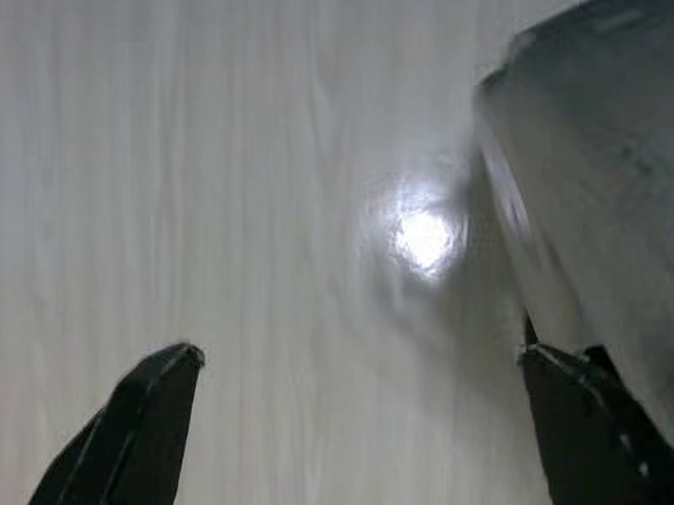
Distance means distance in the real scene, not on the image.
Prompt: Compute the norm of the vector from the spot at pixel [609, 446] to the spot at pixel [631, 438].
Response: 0.2 in

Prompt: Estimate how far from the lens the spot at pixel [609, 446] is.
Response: 3.0 in

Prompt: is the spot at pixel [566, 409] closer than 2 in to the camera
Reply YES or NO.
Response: NO

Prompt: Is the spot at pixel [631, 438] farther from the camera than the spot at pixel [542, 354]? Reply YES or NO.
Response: NO

